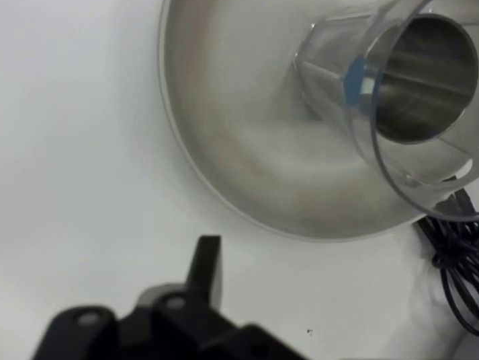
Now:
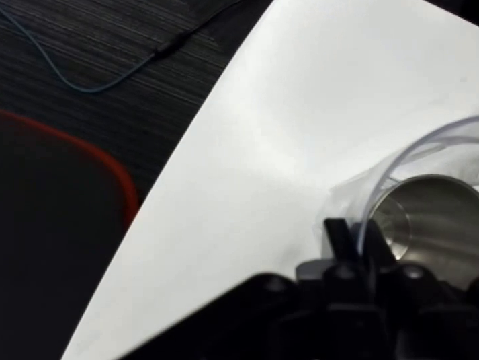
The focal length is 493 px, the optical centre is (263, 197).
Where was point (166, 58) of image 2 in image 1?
out of view
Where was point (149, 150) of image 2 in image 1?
out of view
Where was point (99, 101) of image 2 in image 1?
out of view
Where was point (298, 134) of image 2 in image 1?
out of view
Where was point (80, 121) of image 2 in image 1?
out of view
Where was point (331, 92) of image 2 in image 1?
out of view
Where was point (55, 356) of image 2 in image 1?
out of view
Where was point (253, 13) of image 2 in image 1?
out of view
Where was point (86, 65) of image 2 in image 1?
out of view
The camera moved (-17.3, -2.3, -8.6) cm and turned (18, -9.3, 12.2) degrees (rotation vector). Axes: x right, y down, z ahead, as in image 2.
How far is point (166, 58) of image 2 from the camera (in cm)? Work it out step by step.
In image 1: out of view, so can't triangulate
Depth by eye ≈ 115.4 cm
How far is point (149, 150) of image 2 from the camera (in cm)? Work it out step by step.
In image 1: out of view, so can't triangulate
Depth by eye ≈ 115.2 cm
